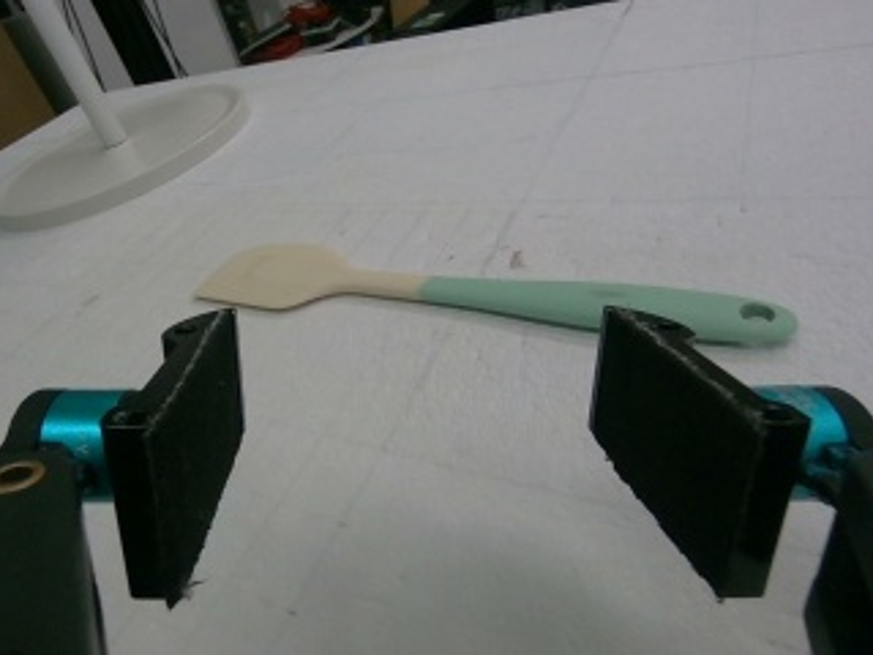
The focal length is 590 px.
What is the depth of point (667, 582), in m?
0.116
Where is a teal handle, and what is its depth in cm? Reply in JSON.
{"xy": [486, 293], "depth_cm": 19.2}
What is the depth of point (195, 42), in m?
2.476
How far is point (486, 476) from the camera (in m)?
0.146
